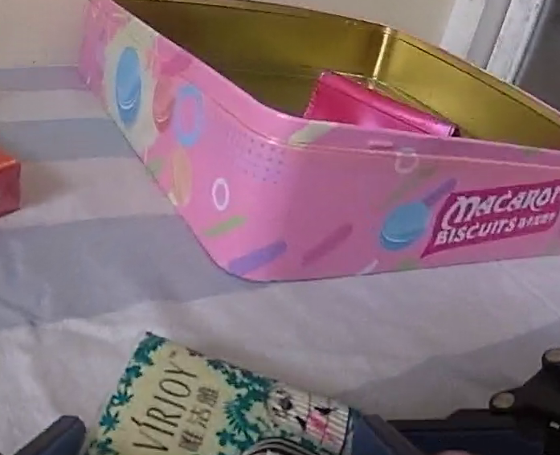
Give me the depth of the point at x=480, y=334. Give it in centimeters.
Roughly 26.0 cm
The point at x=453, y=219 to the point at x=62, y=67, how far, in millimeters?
Roughly 327 mm
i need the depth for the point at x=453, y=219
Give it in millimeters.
Roughly 283 mm
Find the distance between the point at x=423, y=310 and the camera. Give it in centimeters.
Roughly 26.2 cm
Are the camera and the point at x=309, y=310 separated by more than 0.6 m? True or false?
False
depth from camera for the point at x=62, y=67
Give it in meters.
Roughly 0.446 m
